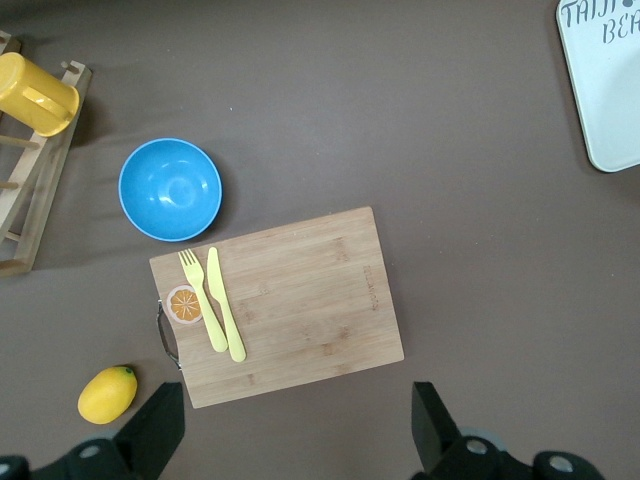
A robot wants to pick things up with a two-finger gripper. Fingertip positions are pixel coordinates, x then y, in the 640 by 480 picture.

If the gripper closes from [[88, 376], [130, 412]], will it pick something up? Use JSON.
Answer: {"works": true}

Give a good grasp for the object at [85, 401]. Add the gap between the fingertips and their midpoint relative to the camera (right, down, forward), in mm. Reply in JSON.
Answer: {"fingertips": [[90, 372], [132, 413]], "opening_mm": 84, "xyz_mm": [-304, 214, 552]}

